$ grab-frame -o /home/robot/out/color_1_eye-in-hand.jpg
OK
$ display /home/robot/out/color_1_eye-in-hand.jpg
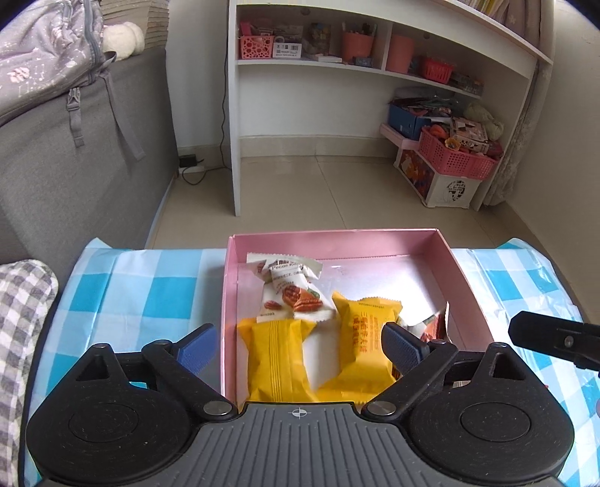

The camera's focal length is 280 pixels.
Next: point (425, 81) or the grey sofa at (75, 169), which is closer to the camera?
the grey sofa at (75, 169)

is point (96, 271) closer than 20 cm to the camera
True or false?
false

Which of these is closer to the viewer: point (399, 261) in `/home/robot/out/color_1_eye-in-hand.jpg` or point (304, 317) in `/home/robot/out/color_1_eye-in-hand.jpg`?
point (304, 317) in `/home/robot/out/color_1_eye-in-hand.jpg`

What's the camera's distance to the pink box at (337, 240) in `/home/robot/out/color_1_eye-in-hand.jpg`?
approximately 31.6 cm

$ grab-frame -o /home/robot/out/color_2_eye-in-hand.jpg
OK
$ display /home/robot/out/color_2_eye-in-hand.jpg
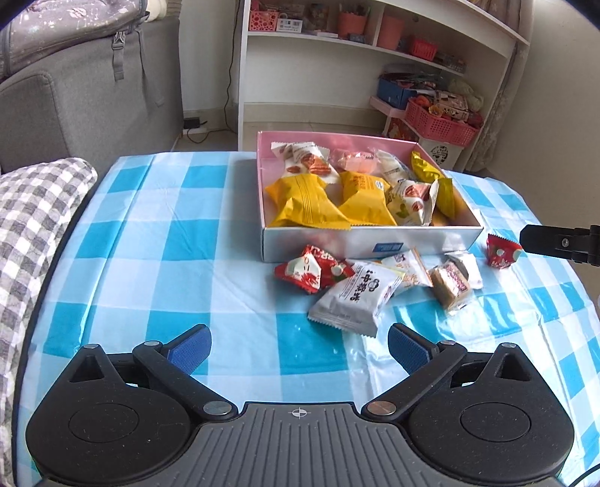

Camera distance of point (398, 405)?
approximately 6.1 cm

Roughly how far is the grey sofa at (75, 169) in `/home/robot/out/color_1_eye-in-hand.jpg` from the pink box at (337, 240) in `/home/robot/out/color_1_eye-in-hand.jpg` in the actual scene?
approximately 43.4 cm

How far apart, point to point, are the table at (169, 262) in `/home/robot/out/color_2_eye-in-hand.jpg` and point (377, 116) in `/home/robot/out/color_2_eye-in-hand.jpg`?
approximately 133.9 cm

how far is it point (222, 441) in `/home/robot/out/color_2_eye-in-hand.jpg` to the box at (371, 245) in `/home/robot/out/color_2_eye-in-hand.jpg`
approximately 24.0 cm

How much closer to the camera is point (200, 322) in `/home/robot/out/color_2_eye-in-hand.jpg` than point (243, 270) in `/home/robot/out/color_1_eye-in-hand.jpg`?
9.5 cm

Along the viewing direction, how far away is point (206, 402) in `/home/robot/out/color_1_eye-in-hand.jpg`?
approximately 6.2 cm

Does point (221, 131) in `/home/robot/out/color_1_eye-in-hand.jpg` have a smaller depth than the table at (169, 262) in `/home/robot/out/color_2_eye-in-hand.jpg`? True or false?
false

